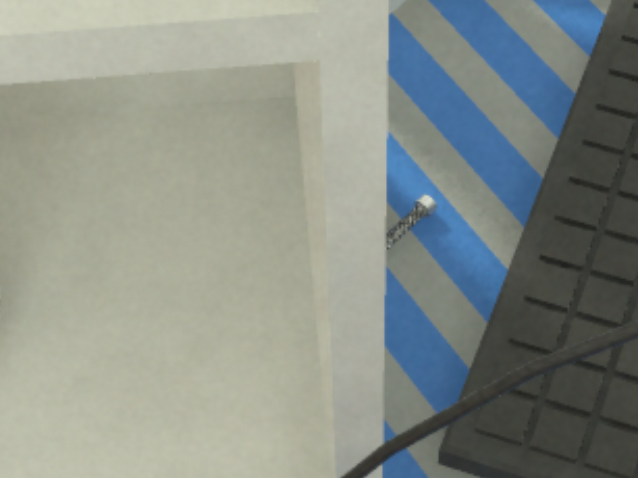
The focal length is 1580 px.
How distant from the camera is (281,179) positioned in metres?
0.598

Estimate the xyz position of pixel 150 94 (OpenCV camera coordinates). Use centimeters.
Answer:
(-6.5, -5.6, 61.5)

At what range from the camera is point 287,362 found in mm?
550

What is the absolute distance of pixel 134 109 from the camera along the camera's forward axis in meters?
0.620

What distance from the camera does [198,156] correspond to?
605 mm

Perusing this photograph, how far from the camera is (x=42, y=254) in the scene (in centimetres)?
58.0

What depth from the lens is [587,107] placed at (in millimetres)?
614

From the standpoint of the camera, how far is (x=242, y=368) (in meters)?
0.549

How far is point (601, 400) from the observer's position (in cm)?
53.7

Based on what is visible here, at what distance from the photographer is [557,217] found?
22.85 inches
